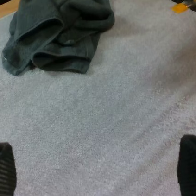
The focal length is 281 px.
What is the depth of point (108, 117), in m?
0.477
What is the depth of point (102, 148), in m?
0.440
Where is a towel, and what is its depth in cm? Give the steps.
Pixel: (56, 31)
Edges: (9, 32), (109, 29)
Size in pixels = √((109 - 9)² + (32 - 29)²) = 100 px
Actual size ≈ 21.6 cm
Distance from the camera = focal length · actual size / size in pixels = 281 · 21.6 / 100 = 60.7 cm
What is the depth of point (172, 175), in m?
0.411
